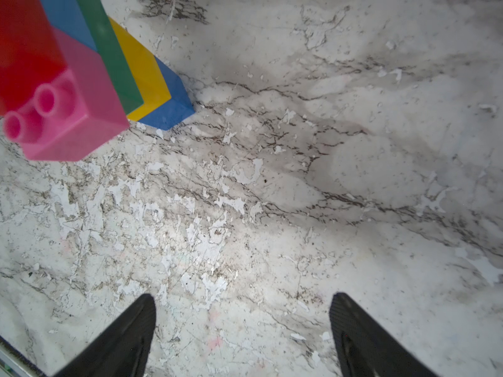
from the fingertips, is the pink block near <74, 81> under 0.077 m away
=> No.
